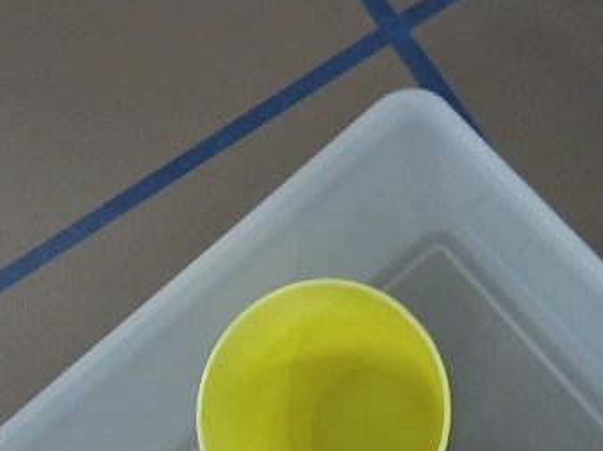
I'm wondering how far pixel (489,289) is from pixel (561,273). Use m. 0.08 metres
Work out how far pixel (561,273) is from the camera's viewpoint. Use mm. 244 millimetres
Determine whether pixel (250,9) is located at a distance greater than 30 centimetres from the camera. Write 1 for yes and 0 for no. 1
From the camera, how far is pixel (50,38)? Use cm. 42 centimetres
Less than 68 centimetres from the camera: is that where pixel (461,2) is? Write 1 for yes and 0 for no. 1
